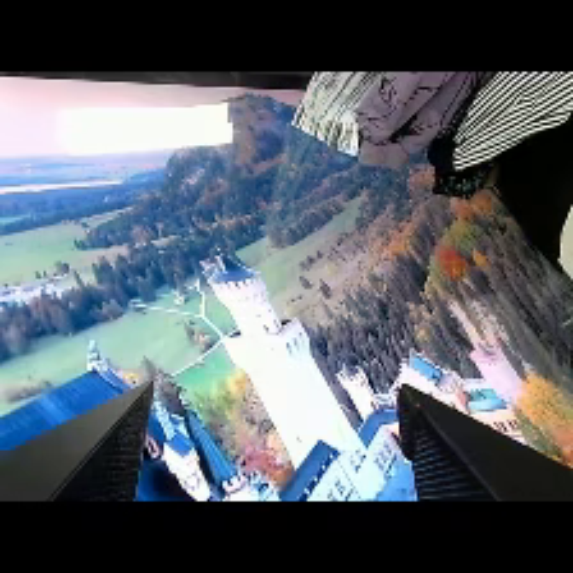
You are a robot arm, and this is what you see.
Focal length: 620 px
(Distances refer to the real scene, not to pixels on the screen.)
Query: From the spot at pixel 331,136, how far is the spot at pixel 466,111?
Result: about 19.5 centimetres
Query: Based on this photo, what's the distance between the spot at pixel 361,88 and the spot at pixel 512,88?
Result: about 19.7 centimetres
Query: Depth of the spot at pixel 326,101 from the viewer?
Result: about 90.6 centimetres
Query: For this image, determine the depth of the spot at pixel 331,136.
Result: about 92.1 centimetres
